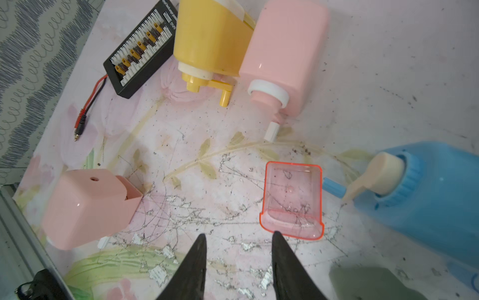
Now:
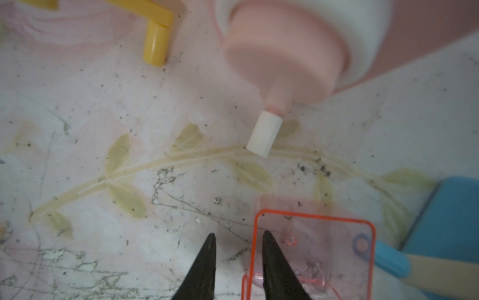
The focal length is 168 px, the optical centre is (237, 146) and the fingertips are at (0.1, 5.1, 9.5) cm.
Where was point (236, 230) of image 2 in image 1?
[261, 185]
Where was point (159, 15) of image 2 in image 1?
[226, 87]
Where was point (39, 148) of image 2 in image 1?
[170, 146]
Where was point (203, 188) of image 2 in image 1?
[244, 163]
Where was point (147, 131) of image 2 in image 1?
[218, 136]
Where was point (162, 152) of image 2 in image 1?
[224, 145]
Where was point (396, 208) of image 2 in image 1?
[352, 172]
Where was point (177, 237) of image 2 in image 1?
[230, 189]
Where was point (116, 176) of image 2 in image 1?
[203, 158]
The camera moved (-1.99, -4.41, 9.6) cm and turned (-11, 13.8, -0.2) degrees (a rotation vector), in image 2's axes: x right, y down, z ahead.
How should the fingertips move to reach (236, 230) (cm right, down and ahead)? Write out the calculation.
Same point in image 1: (261, 185)
Lens distortion: small
Without the rotation = (261, 185) rotated by (11, -13.8, 0.2) degrees = (220, 152)
Disparity in y = 152 − 230 = -78 px
Pixels from centre = 152 − 146 = 6 px
Depth = (focal length × move down − pixels from centre × move ahead) / disparity = (168 × (-4.41) − 6 × 9.6) / (-78) = (-740.88 − 57.6) / (-78) = -798.48 / (-78) = 10.2 cm
Right of the camera ≈ 0.0 cm
Down from the camera ≈ 4.7 cm
From the fingertips = (right, down, depth) − fingertips = (0.0, 4.7, 10.2) − (0.1, 5.1, 9.5) = (-0.1, -0.4, 0.7) cm
Is that point where the fingertips would close? maybe
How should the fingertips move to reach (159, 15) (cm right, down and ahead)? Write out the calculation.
Same point in image 1: (226, 87)
Lens distortion: small, but non-square pixels can throw off triangulation
Estimated depth ≈ 7.9 cm
Right of the camera ≈ -3.7 cm
Down from the camera ≈ -5.8 cm
From the fingertips = (right, down, depth) − fingertips = (-3.7, -5.8, 7.9) − (0.1, 5.1, 9.5) = (-3.8, -10.9, -1.6) cm
Is that point where the fingertips would close? no
